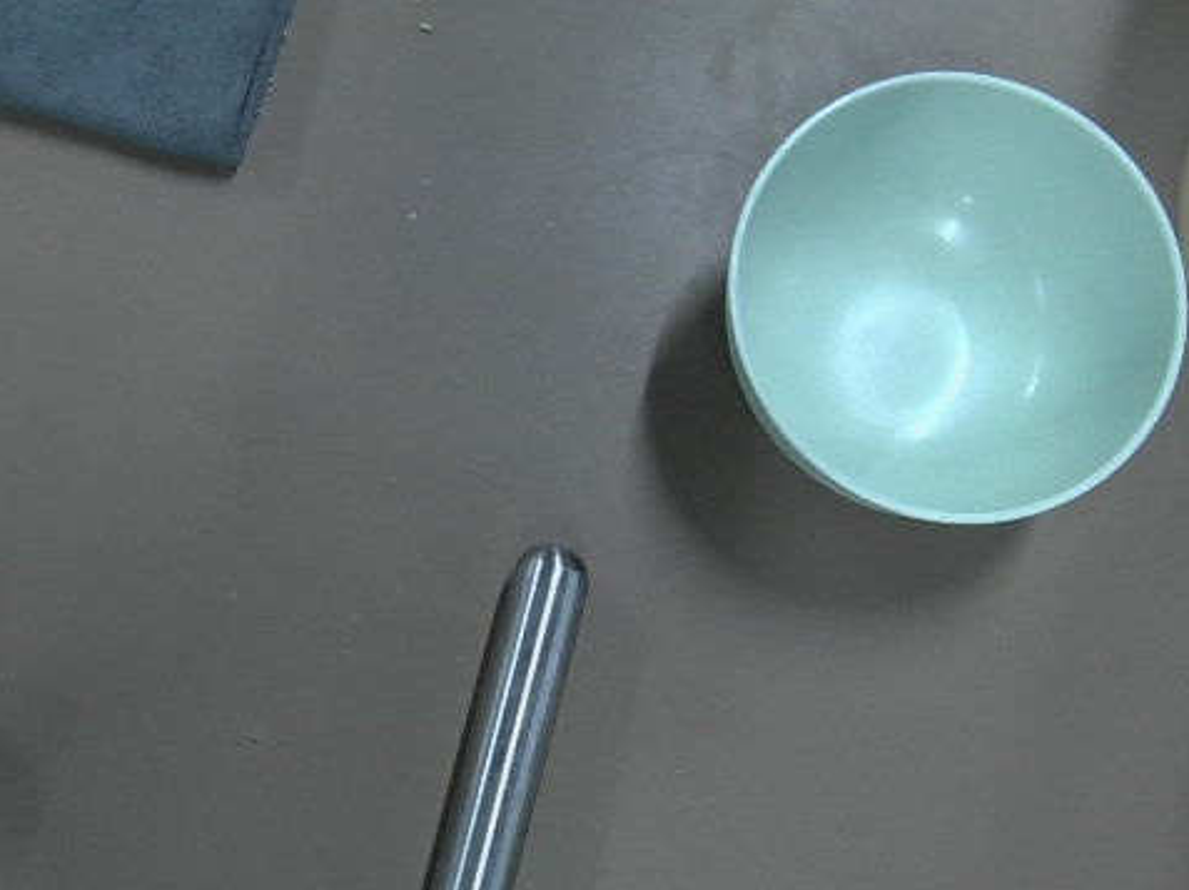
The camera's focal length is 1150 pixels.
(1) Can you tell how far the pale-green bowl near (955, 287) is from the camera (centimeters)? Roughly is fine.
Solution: 38 centimeters
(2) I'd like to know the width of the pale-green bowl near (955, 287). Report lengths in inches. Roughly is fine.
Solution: 5 inches
